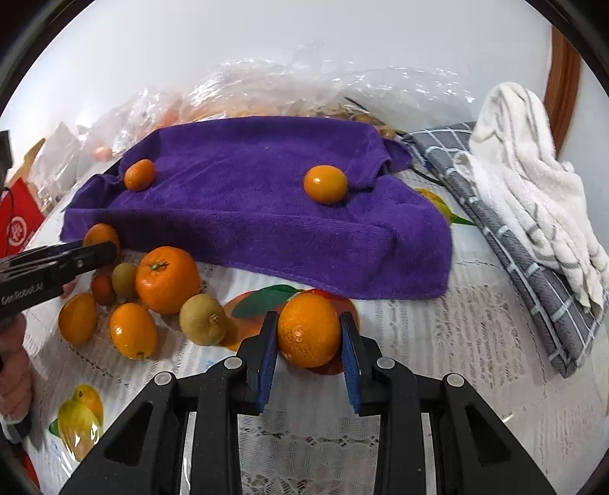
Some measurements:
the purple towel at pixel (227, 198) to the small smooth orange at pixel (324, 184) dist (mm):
88
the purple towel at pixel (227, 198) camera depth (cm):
20
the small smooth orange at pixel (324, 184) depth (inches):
7
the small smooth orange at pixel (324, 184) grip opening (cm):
3
